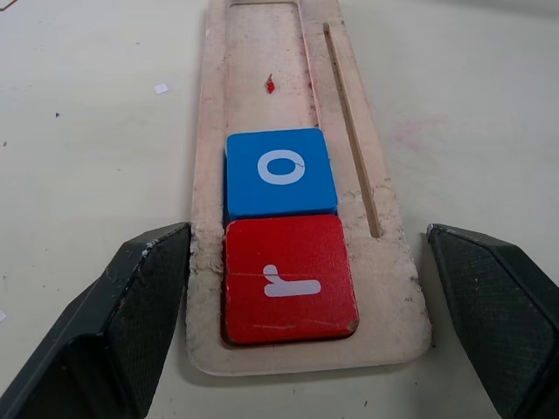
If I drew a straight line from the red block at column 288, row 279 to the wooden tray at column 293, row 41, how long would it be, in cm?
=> 10.4 cm.
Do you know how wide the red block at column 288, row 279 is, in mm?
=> 30 mm.
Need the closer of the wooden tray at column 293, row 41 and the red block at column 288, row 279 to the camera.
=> The red block.
